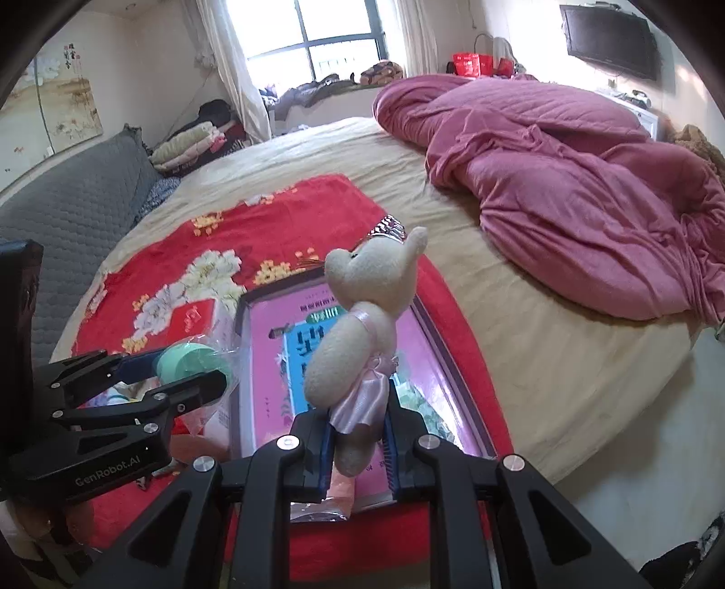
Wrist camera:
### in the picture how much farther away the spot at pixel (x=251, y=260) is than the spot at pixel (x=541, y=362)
Roughly 23.1 cm.

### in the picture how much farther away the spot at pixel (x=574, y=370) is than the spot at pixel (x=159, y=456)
Roughly 16.2 cm.

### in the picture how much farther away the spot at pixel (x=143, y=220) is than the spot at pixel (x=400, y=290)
Roughly 85.8 cm.

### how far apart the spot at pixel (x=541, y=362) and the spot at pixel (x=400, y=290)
Roughly 24.8 cm.

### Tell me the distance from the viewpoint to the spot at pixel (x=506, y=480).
Roughly 5.8 cm.

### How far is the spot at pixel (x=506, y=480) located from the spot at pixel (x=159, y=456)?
Roughly 12.5 cm.

